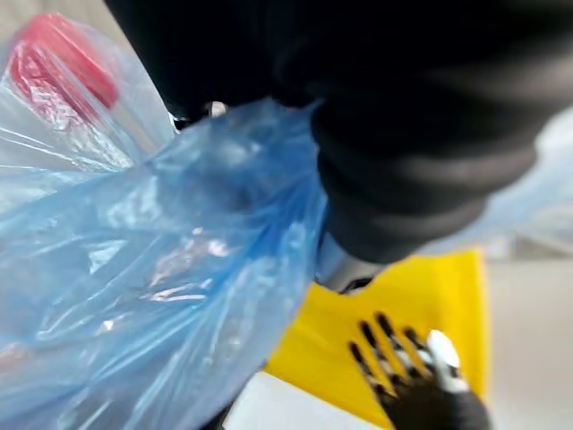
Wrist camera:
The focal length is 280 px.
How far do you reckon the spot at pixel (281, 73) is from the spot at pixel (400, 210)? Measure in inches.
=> 2.1 in
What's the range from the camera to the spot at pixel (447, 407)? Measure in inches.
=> 10.3 in
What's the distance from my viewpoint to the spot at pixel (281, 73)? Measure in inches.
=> 3.2 in
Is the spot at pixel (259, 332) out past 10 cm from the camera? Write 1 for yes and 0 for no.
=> 1
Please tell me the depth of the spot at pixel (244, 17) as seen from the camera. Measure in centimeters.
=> 7.9 cm
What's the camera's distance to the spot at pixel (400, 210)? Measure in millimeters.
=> 71 mm
